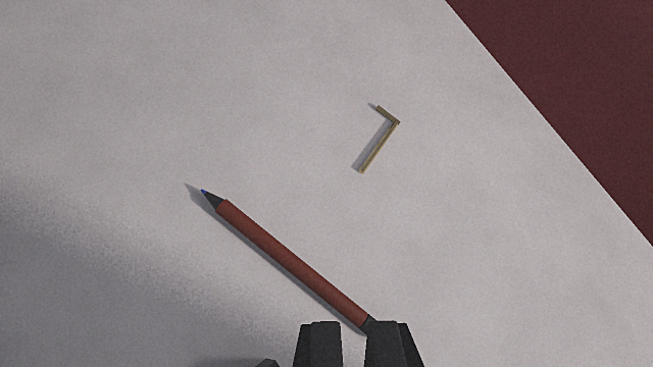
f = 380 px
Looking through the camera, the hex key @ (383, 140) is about 28.4 cm away.
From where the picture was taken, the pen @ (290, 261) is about 22.4 cm away.
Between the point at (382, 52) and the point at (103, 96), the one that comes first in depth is the point at (103, 96).
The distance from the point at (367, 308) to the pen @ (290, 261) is 5.8 cm.
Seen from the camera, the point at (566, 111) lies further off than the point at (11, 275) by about 31.8 cm.
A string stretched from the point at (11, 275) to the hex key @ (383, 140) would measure 23.5 cm.
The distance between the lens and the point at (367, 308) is 23.7 cm.
